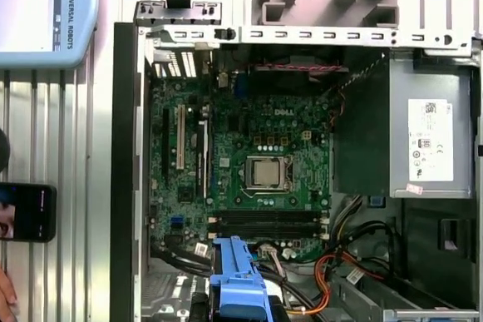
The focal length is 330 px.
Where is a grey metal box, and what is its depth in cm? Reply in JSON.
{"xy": [377, 148], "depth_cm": 33.3}
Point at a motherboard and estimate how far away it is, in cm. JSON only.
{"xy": [239, 163], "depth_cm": 44.7}
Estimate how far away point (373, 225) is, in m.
0.456
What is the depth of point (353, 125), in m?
0.393
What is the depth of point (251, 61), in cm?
33.8
